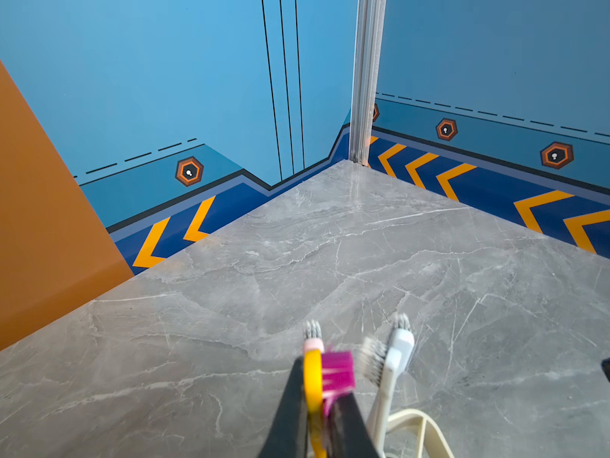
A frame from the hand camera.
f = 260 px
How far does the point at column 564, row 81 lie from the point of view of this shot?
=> About 39.1 centimeters from the camera.
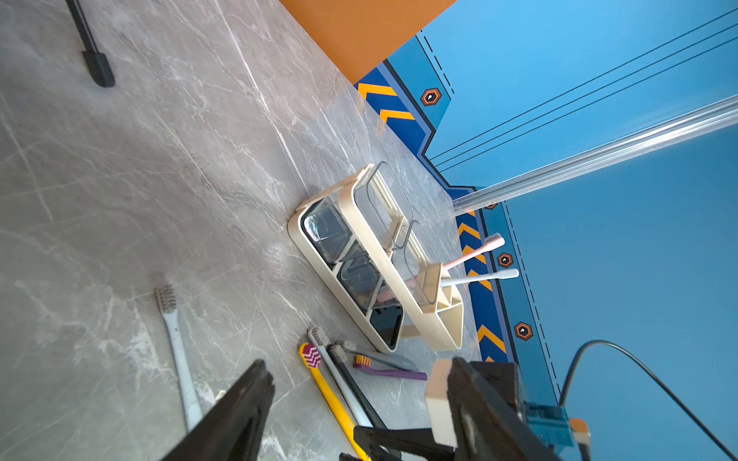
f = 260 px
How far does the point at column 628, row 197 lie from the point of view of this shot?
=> About 68.2 centimeters from the camera.
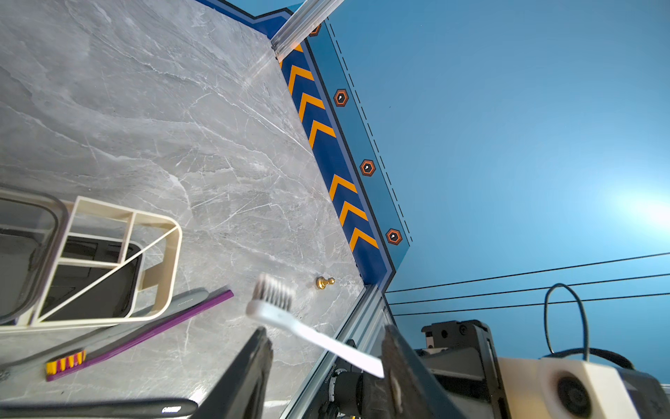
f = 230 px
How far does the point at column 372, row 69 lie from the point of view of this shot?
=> About 60.3 centimeters from the camera.
